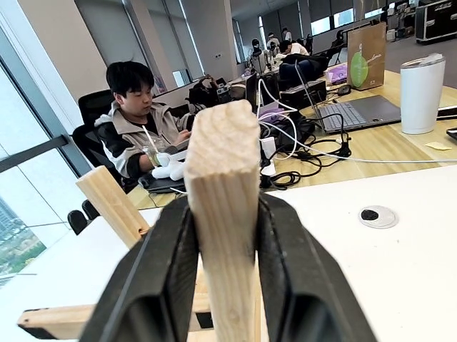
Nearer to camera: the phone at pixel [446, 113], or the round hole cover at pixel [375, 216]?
round hole cover

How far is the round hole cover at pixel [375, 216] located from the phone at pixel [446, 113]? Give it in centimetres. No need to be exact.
49

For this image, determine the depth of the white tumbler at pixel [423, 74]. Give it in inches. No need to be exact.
20

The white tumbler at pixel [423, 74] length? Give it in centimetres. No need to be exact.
18

